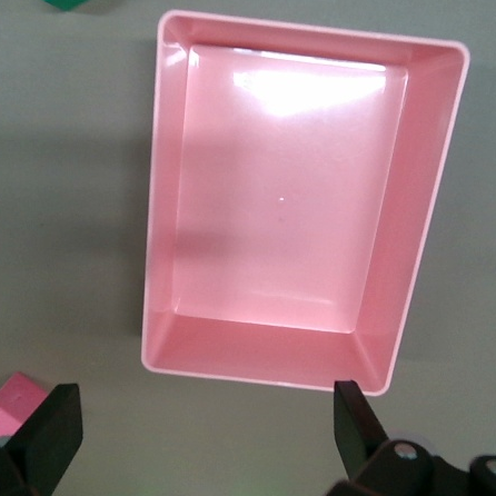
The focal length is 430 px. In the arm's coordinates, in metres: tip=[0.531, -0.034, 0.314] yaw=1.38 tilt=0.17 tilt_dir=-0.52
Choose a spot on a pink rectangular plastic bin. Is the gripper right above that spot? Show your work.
Pink rectangular plastic bin: at (301, 139)
Where the gripper would land: (239, 205)
Gap right in the picture ≈ 0.065 m
Gap up in the picture ≈ 0.070 m
Picture right, in the arm's axes = (cos(yaw), sin(yaw)) = (cos(1.38), sin(1.38)) = (0.190, 0.982)
Picture up, in the arm's axes = (-sin(yaw), cos(yaw)) = (-0.982, 0.190)
Move = gap right × picture right + gap up × picture up = 0.065 × (0.190, 0.982) + 0.070 × (-0.982, 0.190) = (-0.056, 0.077) m
New position = tip + move = (0.531, -0.034) + (-0.056, 0.077) = (0.475, 0.043) m
Distance to move = √((-0.056)² + 0.077²) = 0.095 m
Lined up (within 0.02 m)? 0.095 ≥ 0.02, so no
